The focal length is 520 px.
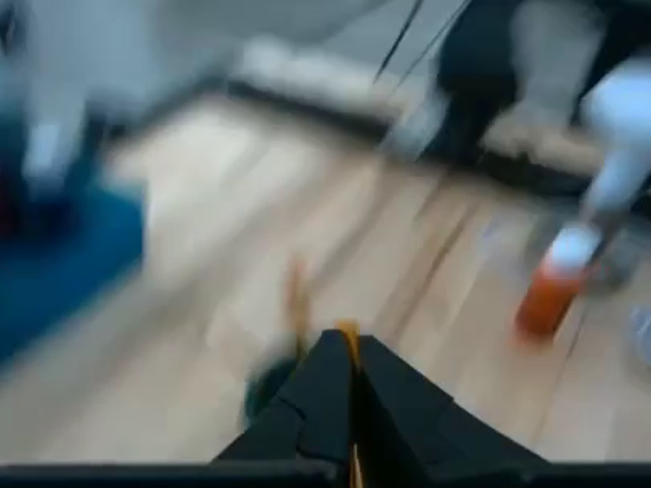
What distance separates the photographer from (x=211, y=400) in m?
0.375

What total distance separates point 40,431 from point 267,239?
254 mm

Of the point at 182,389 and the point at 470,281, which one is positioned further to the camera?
the point at 470,281

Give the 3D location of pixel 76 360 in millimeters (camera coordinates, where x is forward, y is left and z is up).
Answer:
(393, 195, -91)

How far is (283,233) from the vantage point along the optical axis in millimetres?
519

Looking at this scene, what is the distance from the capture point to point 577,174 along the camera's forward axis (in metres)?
0.585

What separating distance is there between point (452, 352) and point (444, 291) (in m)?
0.068

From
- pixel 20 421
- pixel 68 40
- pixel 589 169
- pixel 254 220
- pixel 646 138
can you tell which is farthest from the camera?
pixel 68 40

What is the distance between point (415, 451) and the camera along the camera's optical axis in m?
0.061

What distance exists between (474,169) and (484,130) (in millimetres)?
43

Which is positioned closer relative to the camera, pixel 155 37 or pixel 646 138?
pixel 646 138

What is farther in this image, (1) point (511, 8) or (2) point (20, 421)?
(1) point (511, 8)

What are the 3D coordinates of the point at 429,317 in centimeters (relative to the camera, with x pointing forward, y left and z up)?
(44.7, -8.8, -6.3)

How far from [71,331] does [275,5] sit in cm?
344.8

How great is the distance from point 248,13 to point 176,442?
3390 millimetres

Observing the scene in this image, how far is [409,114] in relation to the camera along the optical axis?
676mm

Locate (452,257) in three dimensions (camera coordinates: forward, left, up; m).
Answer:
(0.504, -0.120, -0.013)

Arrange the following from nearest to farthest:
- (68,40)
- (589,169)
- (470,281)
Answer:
(470,281)
(589,169)
(68,40)

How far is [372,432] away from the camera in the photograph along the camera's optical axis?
8.3cm

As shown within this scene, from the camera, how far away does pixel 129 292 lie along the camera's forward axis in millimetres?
449

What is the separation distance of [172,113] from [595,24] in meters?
0.620

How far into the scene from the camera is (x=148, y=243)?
0.497 meters

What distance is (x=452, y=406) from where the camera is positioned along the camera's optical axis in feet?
0.241
